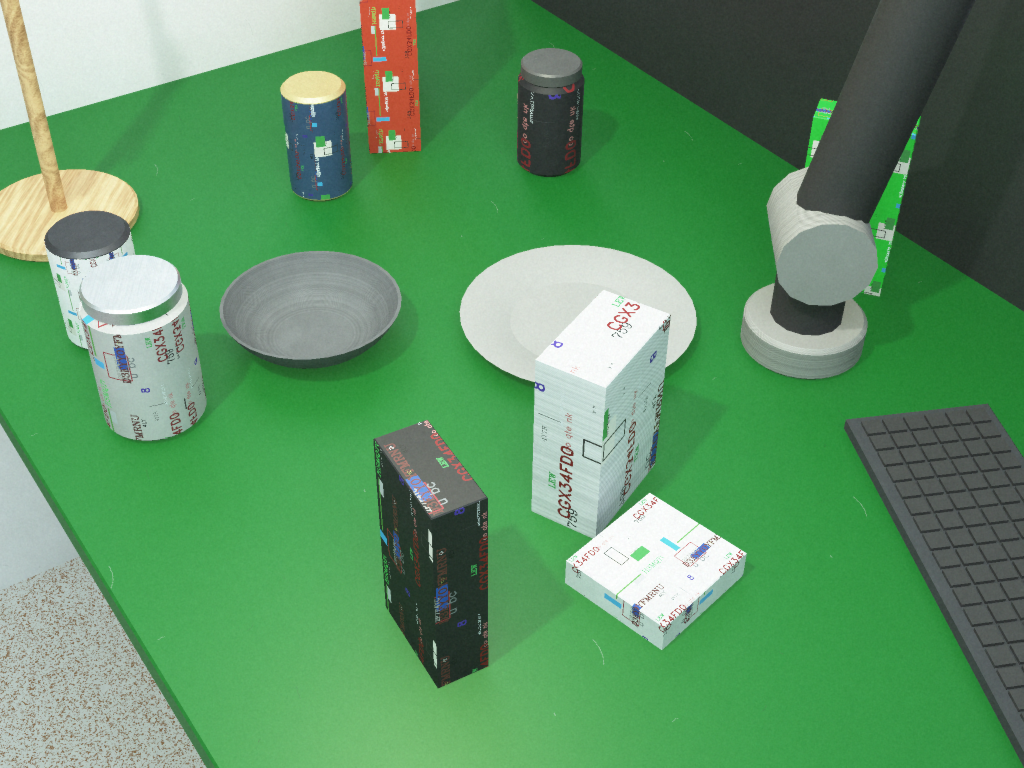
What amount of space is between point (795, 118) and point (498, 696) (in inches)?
31.17

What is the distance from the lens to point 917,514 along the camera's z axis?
109.2 cm

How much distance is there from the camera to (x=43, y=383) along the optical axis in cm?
122.8

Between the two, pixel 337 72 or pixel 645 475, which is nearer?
pixel 645 475

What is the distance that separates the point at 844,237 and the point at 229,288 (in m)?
0.551

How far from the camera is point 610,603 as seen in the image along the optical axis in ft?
3.354

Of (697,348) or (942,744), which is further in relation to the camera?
(697,348)

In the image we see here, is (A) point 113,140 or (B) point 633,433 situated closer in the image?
(B) point 633,433

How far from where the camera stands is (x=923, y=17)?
1.037 metres

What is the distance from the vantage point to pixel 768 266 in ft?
4.513

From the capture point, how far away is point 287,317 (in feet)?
4.257

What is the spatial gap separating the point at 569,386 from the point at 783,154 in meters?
0.638

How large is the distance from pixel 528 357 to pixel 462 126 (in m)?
0.435

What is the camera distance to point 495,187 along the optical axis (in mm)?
1483

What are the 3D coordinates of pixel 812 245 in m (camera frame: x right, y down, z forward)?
(0.252, -0.116, 1.156)

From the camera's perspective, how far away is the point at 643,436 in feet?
3.610

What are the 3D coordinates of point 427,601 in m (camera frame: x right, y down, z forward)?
(-0.057, 0.147, 0.930)
